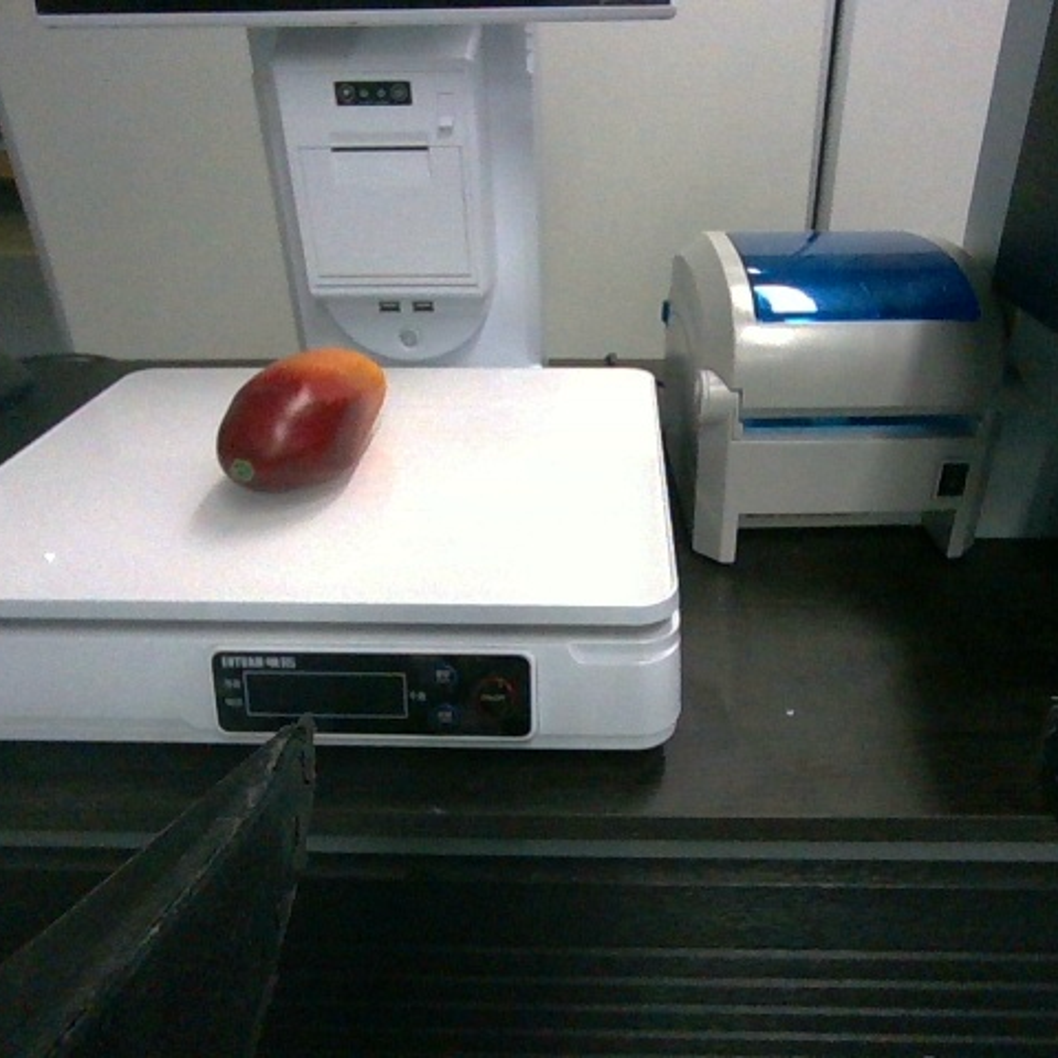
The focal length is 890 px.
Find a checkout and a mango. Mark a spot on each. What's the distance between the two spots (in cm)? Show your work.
Checkout: pixel (746, 946), depth ≈ 40.4 cm
Mango: pixel (303, 419), depth ≈ 40.6 cm
Difference across the image ≈ 31.3 cm
Depth difference = 40.6 − 40.4 = 0.2 cm
Straight-line distance = √(difference across the image² + depth difference²) = √(31.3² + 0.2²) = 31.3 cm
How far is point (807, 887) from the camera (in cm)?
38.9
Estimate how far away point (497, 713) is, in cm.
36.6
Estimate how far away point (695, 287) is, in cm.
53.2
